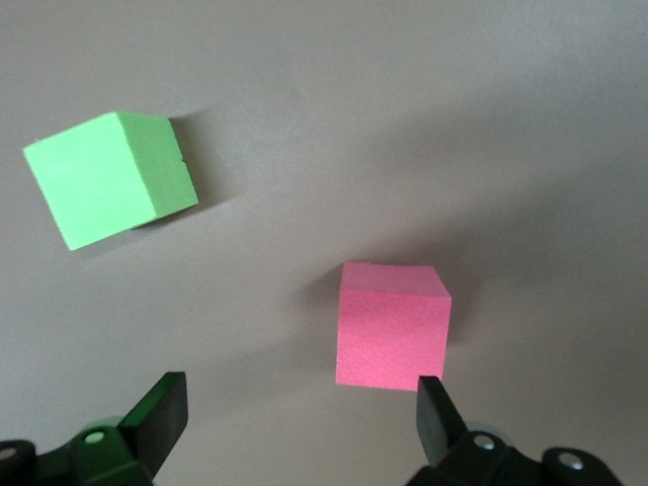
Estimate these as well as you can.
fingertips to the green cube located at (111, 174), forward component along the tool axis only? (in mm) About 53 mm.
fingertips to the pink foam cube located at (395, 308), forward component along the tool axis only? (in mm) About 53 mm.
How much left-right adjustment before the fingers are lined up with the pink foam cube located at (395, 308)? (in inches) Approximately 1.9 in to the right.
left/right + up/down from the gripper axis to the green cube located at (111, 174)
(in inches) The sideways and vertical offset from the gripper's axis to the green cube located at (111, 174) is 4.1 in to the left and 3.8 in up.
